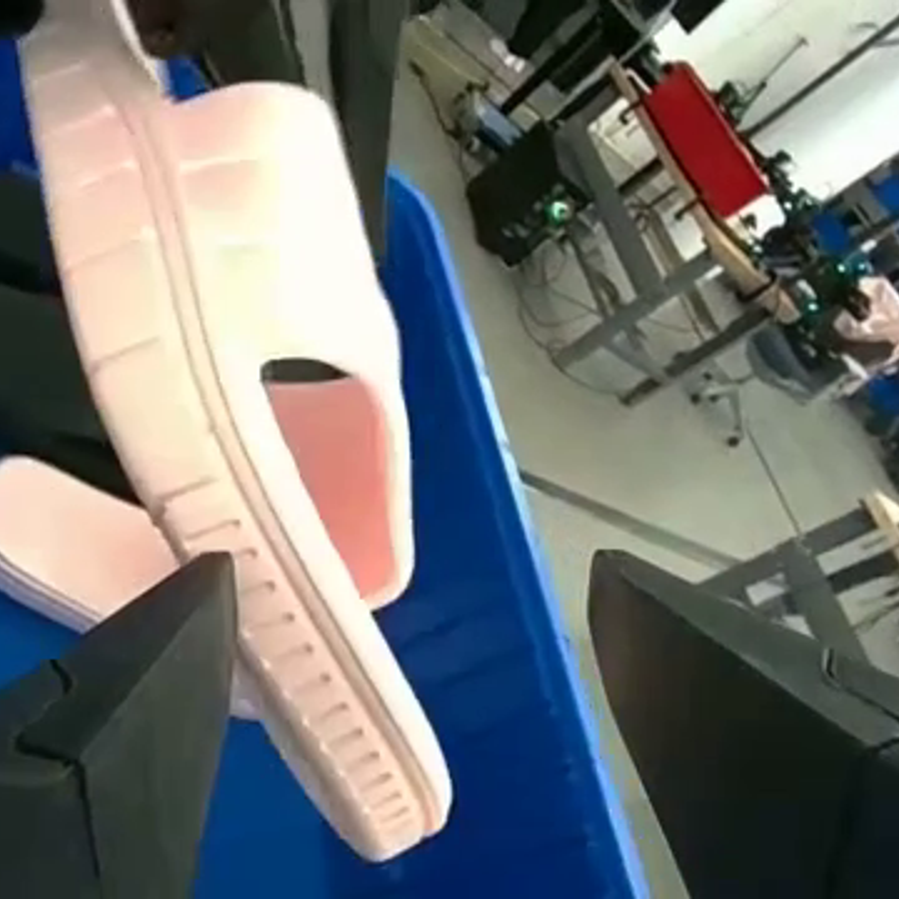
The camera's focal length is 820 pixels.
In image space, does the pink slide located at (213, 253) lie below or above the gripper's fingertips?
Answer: The pink slide located at (213, 253) appears above the gripper's fingertips in the image.
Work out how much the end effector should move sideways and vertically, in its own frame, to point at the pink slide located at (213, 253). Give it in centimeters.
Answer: Move the gripper 4 cm left and 4 cm up.
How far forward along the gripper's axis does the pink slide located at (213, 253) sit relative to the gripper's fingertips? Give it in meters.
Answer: Around 0.05 m forward.
